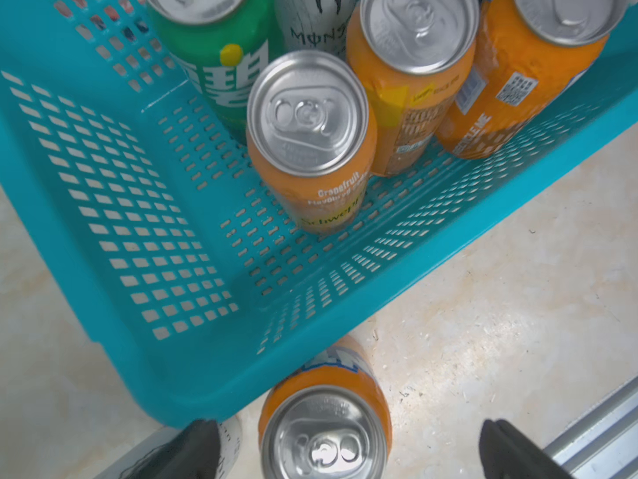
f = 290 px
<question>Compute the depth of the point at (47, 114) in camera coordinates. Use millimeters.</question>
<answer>187</answer>
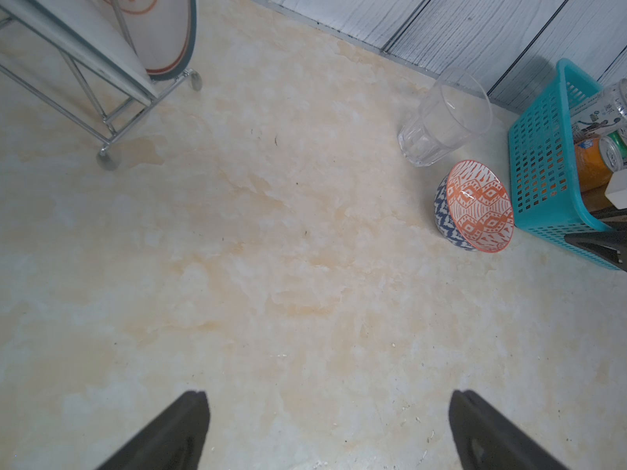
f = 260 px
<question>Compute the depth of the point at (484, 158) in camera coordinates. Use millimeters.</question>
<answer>438</answer>
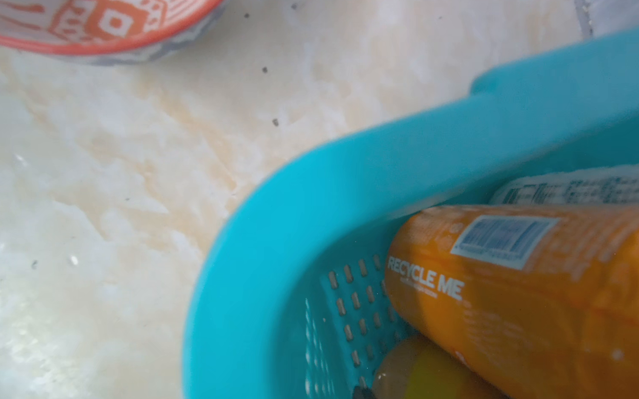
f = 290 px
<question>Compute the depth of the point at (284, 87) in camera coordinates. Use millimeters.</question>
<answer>145</answer>
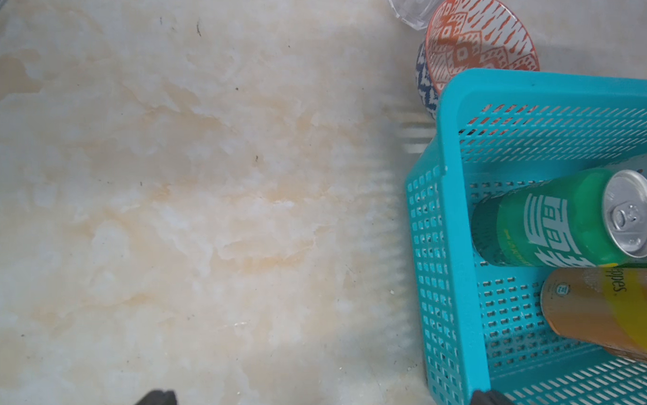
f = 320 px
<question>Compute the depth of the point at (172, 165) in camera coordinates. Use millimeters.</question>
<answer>236</answer>
